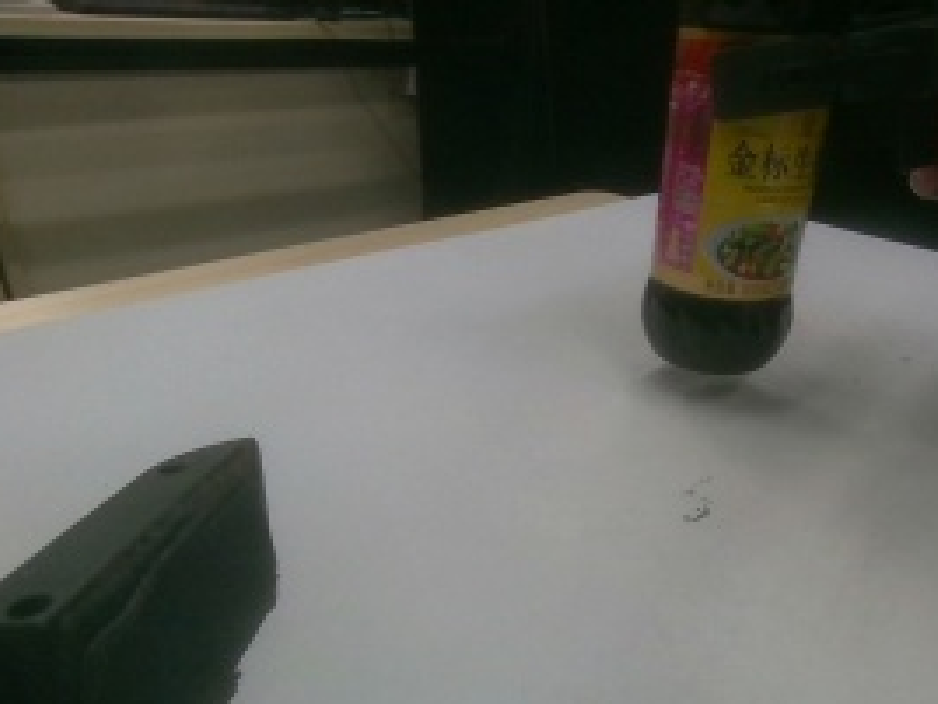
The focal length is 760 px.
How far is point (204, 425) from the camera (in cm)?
29.7
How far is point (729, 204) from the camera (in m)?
0.285
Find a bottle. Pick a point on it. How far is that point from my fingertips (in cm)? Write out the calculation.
Where the fingertips would meet: at (611, 464), depth ≈ 11.2 cm
Bottle: at (736, 162), depth ≈ 27.7 cm
Ahead = object depth - fingertip depth = 27.7 - 11.2 = 16.5 cm
Right of the fingertips ≈ 6.2 cm
Down from the fingertips ≈ -10.1 cm
Total distance = sqrt(ahead^2 + right^2 + down^2) = sqrt(16.5^2 + 6.2^2 + (-10.1)^2) = 20.3 cm
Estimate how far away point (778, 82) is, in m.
0.254
